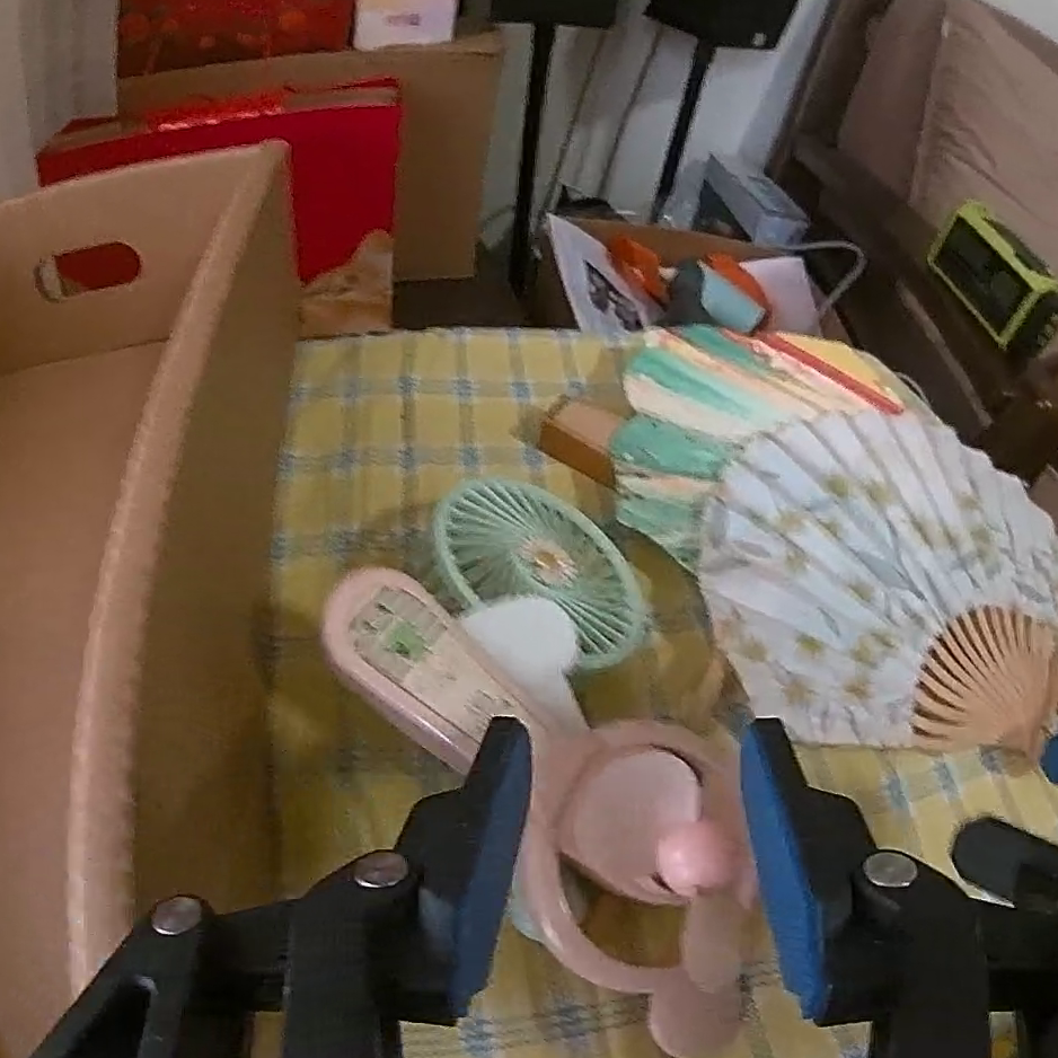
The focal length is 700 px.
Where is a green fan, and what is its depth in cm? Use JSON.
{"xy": [510, 539], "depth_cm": 23.4}
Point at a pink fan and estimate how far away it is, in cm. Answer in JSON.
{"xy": [635, 803], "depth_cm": 17.3}
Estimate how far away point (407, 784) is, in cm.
21.4
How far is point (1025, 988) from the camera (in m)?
0.062
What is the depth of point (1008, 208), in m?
0.778
